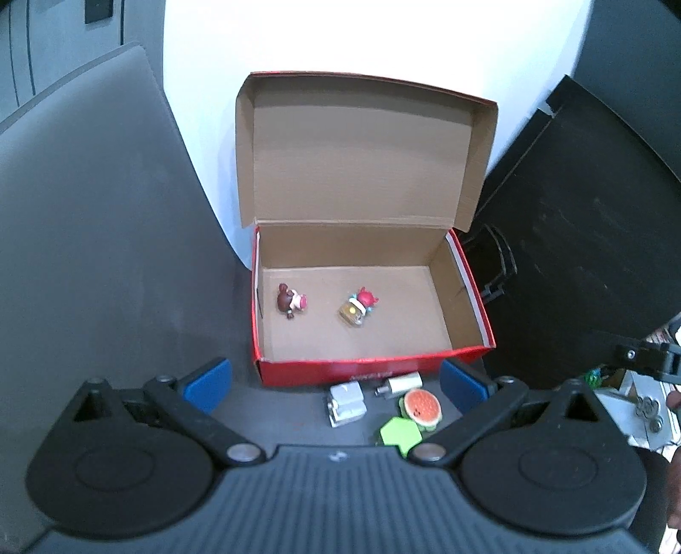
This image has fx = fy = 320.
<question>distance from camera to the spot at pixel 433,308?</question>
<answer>Around 524 millimeters</answer>
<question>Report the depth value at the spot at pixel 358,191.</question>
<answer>Around 437 millimeters</answer>
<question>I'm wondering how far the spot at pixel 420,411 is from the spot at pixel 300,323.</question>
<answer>Around 222 millimeters</answer>
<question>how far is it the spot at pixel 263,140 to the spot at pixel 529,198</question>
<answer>Around 380 millimeters</answer>
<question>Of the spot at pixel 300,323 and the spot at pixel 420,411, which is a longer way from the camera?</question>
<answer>The spot at pixel 300,323</answer>
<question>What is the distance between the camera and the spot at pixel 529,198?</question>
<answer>Around 396 millimeters</answer>
